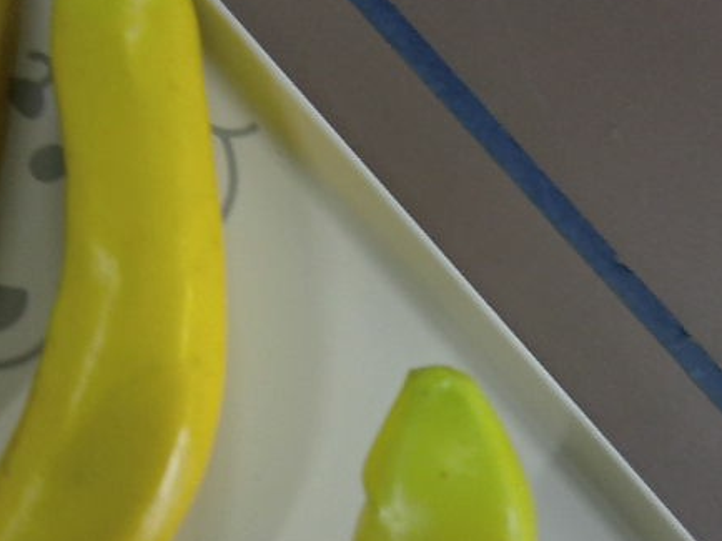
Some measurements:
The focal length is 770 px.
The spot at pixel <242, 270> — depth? 206mm
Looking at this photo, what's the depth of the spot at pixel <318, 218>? 213mm
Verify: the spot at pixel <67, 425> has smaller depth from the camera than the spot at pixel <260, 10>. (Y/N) Y
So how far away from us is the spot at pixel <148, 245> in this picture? 169mm
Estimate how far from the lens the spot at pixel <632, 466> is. 225mm
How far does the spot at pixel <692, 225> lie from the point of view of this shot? 244mm
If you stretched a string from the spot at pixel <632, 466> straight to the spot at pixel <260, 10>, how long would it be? 170mm
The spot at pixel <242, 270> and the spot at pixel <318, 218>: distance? 26mm
